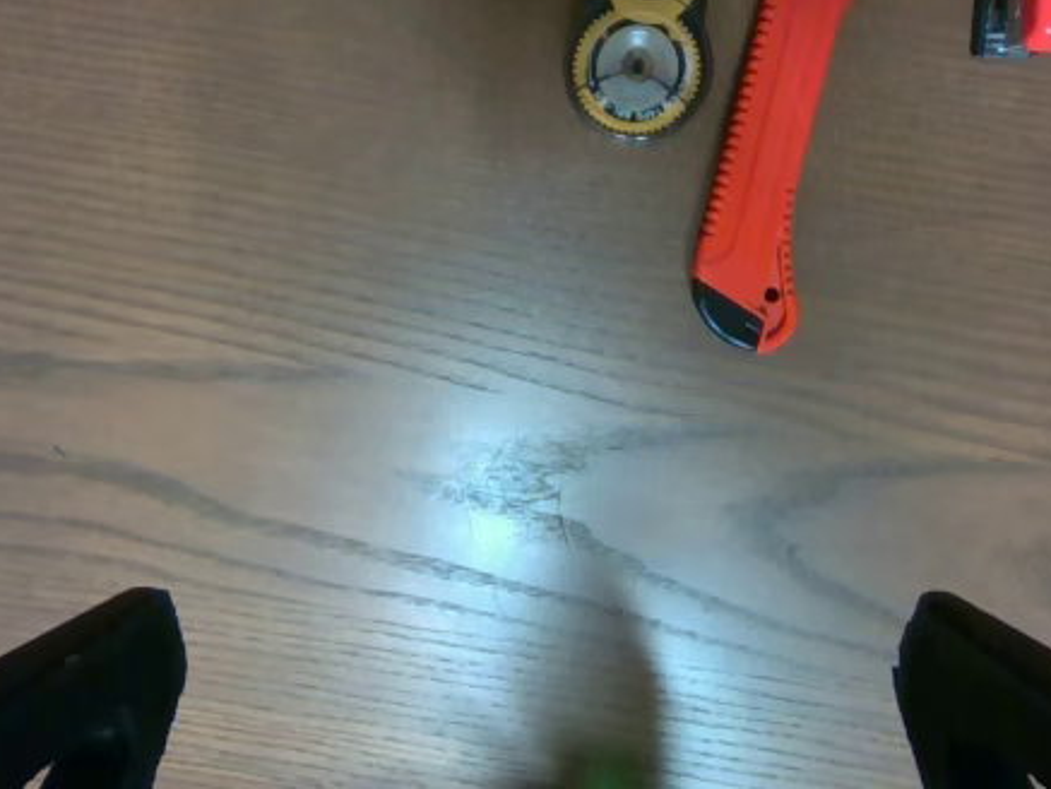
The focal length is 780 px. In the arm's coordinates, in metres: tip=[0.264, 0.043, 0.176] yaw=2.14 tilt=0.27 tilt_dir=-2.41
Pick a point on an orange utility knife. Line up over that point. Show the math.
Orange utility knife: pixel (744, 268)
Where the gripper would land: (553, 353)
Gap right in the picture ≈ 0.062 m
Gap up in the picture ≈ 0.033 m
Picture right, in the arm's axes = (cos(yaw), sin(yaw)) = (cos(2.14), sin(2.14)) = (-0.539, 0.842)
Picture up, in the arm's axes = (-sin(yaw), cos(yaw)) = (-0.842, -0.539)
Move = gap right · picture right + gap up · picture up = 0.062 · (-0.539, 0.842) + 0.033 · (-0.842, -0.539) = (-0.061, 0.034) m
Target = tip + move = (0.264, 0.043) + (-0.061, 0.034) = (0.203, 0.077) m
Distance to move = √((-0.061)² + 0.034²) = 0.070 m
Lined up already (within 0.02 m)? 0.070 ≥ 0.02, so no
